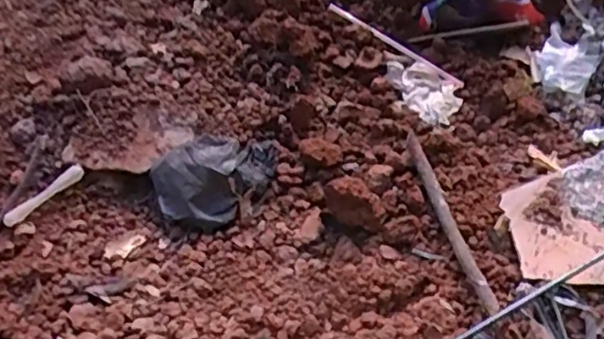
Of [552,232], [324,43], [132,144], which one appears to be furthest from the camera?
[324,43]

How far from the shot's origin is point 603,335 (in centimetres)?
66.3

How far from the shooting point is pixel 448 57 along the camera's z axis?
0.94 meters

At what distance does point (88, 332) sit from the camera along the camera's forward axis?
0.67 metres

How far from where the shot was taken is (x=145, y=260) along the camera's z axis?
75.8 cm

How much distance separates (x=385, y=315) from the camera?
711 millimetres

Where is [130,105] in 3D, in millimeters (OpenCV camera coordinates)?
(-214, -81, 824)

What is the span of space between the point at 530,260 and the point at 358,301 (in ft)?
0.65

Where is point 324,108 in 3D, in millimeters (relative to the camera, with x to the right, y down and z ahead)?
(30, -84, 885)

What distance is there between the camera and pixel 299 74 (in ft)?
2.92

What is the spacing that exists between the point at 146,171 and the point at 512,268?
45.5 centimetres

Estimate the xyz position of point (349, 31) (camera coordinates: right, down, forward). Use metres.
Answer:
(0.070, -0.202, 0.945)

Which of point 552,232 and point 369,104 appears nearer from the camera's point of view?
point 552,232

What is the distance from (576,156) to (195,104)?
19.83 inches

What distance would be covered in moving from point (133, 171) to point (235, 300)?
213 mm

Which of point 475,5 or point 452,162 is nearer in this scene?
point 452,162

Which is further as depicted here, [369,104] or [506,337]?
[369,104]

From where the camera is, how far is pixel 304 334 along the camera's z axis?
70.3 cm

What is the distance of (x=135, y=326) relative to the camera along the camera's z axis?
0.69 metres

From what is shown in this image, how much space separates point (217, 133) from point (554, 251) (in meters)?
0.43

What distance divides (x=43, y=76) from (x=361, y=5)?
0.46m

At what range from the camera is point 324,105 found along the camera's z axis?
888mm

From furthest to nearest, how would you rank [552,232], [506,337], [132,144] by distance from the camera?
[132,144] → [552,232] → [506,337]
